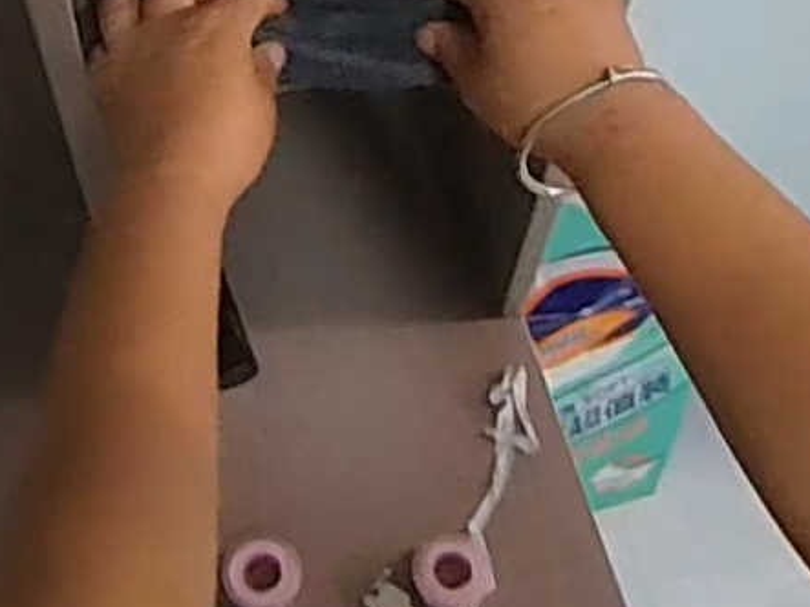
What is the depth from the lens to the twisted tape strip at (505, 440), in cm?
78.3
